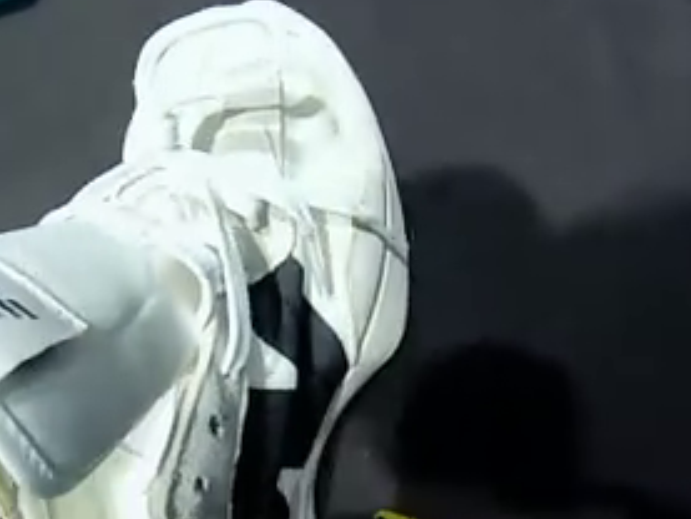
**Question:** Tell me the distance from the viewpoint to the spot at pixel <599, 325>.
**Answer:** about 19.1 centimetres

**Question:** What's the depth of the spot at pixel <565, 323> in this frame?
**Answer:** about 19.4 centimetres

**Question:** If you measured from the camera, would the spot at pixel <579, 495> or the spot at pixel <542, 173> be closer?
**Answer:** the spot at pixel <579, 495>

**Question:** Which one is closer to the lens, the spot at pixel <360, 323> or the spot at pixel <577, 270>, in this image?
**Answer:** the spot at pixel <360, 323>

